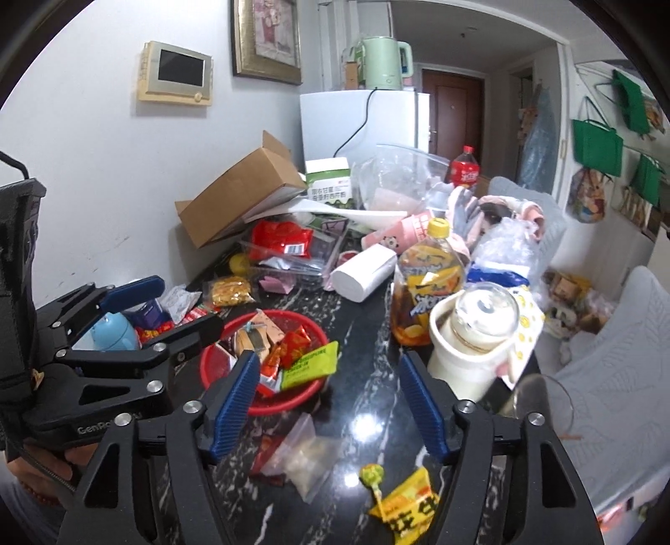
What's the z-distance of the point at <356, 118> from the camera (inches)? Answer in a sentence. The depth is 32.5 in.
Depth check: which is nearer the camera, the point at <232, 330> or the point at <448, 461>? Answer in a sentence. Pretty sure it's the point at <448, 461>.
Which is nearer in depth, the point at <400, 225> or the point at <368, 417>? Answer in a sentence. The point at <368, 417> sits closer.
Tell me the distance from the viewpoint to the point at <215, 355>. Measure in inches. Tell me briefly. 13.5 in.
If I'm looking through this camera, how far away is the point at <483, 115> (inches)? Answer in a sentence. I'd say 98.5 in.
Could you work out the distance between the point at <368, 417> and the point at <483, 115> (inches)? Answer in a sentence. The distance is about 154.6 in.
